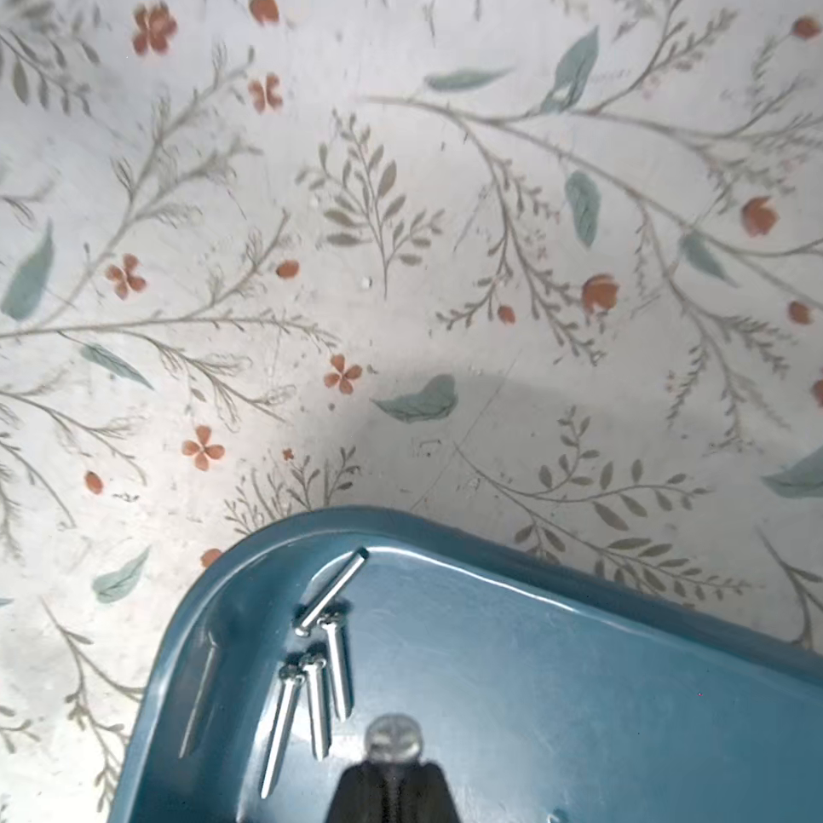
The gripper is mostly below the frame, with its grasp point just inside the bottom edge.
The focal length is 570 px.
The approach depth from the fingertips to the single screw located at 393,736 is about 0.6 centimeters.
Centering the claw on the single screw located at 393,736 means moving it 0.2 centimeters left and 0.6 centimeters up.
